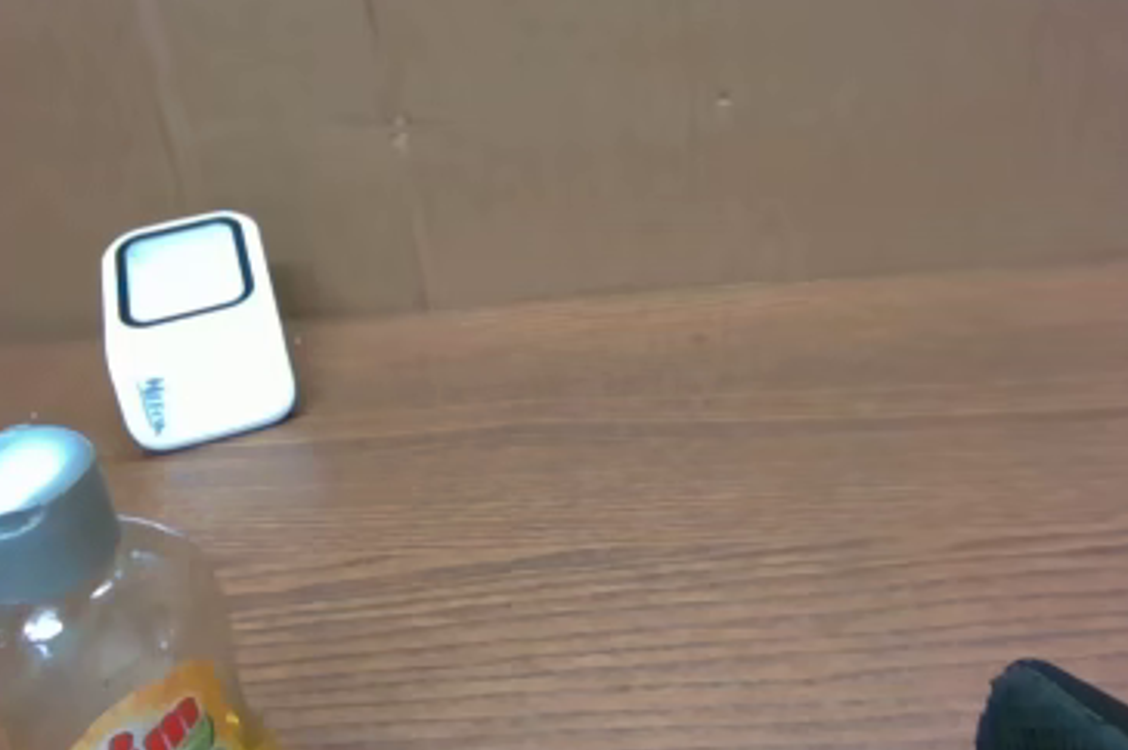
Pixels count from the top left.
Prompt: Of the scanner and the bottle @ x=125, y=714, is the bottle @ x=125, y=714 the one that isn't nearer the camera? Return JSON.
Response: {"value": "no"}

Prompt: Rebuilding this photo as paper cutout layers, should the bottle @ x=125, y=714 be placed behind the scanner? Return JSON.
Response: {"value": "no"}

